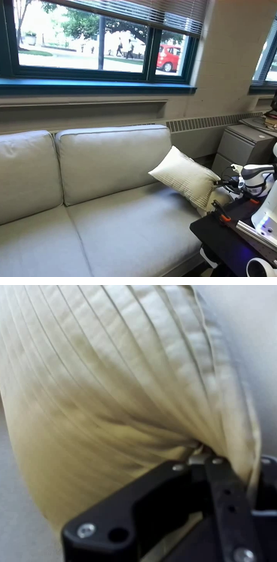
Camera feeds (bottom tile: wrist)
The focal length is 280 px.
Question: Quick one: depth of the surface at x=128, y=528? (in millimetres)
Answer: 91 mm

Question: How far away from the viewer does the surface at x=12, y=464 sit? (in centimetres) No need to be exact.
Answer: 60 cm

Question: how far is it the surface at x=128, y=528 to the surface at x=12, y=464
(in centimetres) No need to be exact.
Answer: 57 cm

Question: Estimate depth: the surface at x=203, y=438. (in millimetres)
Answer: 136 mm

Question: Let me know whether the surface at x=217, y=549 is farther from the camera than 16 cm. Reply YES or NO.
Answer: NO

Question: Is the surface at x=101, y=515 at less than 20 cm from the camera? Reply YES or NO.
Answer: YES

